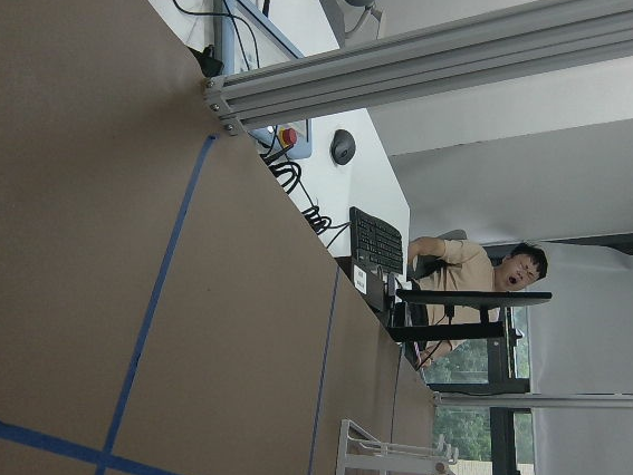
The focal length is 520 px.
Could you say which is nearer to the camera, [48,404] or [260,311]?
[48,404]

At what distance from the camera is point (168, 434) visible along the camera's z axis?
1.584ft

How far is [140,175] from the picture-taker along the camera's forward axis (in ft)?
1.58

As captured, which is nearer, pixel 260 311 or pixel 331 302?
pixel 260 311

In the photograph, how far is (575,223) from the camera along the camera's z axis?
2.86m

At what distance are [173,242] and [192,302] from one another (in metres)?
0.07

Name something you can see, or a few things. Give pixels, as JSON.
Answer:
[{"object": "rack", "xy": [389, 473]}]

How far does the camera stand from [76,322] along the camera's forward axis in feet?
1.32

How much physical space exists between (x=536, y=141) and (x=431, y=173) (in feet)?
1.69

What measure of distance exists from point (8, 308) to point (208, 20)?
570 mm

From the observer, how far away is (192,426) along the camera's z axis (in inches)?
20.29

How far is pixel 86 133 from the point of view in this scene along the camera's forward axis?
429mm

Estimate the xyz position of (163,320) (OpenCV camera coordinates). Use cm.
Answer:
(-14.4, 7.8, 49.1)

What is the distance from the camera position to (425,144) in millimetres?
2494

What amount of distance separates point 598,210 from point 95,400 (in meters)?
2.87

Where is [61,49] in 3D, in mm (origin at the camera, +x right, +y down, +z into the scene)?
(-201, -149, 414)

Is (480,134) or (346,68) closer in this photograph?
(346,68)

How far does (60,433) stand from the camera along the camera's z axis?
14.98 inches
